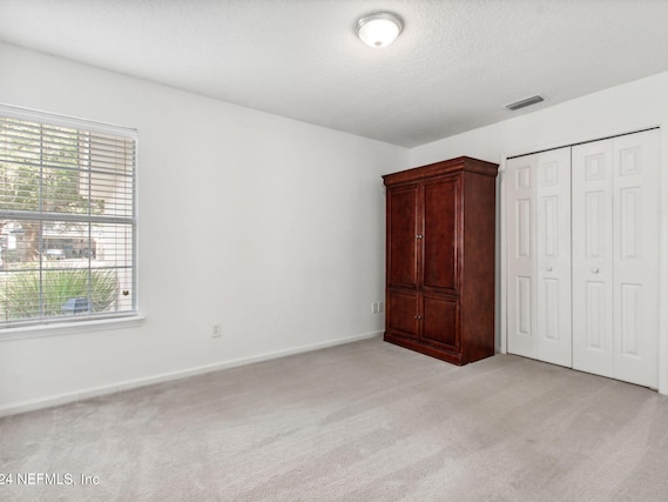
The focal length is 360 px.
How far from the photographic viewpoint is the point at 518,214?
3.73 meters

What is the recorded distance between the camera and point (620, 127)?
2.96 metres

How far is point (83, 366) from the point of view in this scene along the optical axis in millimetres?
2811

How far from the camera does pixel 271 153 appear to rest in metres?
3.77

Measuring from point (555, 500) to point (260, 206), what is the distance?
3.17 metres

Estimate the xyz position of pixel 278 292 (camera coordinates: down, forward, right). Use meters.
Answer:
(0.44, 3.84, -0.59)

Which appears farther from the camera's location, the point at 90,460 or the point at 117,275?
the point at 117,275

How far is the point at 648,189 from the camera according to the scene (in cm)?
284

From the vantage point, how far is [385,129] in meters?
4.21

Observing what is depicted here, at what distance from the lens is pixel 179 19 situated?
2220mm

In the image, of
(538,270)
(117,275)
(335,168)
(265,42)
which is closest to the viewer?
(265,42)

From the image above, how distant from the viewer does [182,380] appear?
125 inches

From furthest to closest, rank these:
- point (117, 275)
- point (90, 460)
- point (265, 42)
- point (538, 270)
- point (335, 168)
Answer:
point (335, 168), point (538, 270), point (117, 275), point (265, 42), point (90, 460)

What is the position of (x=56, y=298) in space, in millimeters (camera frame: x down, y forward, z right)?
(351, 2749, -2071)

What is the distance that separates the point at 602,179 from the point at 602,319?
124 centimetres

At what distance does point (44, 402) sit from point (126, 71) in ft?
8.43

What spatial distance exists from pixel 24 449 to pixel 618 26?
4.36 m

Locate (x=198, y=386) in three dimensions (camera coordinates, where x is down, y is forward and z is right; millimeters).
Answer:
(1132, 3044, -1130)

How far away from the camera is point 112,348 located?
2.92 meters

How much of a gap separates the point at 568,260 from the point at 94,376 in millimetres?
4224

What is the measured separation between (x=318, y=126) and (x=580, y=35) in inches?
101

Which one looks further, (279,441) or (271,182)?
(271,182)

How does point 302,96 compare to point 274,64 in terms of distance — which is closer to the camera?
point 274,64
